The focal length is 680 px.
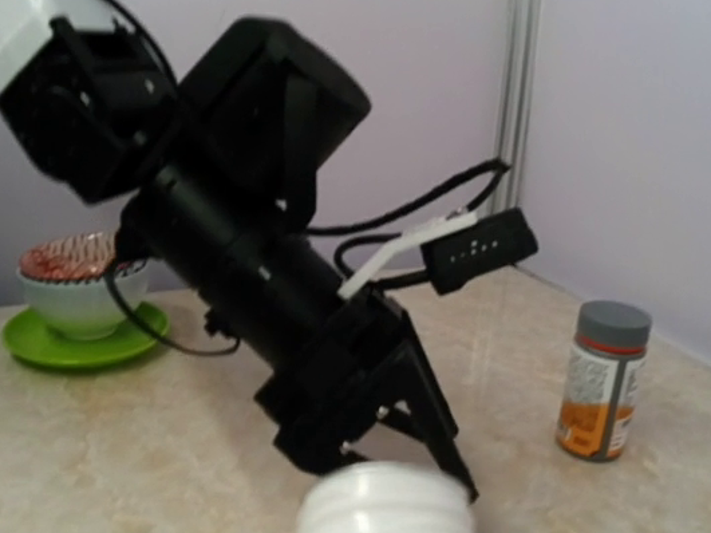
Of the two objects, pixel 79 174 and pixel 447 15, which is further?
pixel 447 15

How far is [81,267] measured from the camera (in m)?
0.61

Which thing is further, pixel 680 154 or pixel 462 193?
pixel 462 193

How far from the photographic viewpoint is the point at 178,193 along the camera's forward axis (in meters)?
0.31

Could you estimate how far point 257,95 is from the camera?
0.29m

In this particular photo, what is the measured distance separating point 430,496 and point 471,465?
392mm

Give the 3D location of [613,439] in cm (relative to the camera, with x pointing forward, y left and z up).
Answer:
(46.1, -18.5, -12.4)

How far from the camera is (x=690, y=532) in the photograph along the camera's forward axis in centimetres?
39.3

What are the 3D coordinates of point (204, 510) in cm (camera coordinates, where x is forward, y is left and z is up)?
(39.4, 9.2, -14.7)

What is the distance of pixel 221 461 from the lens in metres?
0.44

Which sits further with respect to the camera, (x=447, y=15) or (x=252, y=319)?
(x=447, y=15)

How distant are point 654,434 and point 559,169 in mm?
460

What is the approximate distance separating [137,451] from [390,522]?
402mm

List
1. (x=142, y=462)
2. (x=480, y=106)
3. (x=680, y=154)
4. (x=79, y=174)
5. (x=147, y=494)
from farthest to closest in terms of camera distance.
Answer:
(x=480, y=106), (x=680, y=154), (x=142, y=462), (x=147, y=494), (x=79, y=174)

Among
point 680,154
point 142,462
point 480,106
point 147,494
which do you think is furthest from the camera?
point 480,106

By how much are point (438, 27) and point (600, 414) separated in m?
0.58

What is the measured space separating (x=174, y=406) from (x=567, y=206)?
1.928ft

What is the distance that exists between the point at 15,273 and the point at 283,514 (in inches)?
18.89

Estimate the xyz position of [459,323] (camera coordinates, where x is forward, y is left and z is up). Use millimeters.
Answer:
(711, -110, -60)

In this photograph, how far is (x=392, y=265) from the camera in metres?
0.94

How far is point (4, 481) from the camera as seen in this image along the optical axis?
1.306ft

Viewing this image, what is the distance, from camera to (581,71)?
829 mm

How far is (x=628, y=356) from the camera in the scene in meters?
0.44
